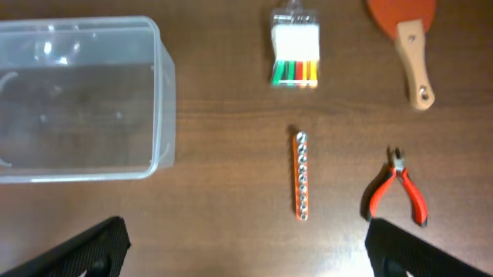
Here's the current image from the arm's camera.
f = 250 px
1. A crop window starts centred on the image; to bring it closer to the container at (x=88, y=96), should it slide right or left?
left
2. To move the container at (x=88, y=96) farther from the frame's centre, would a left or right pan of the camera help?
right
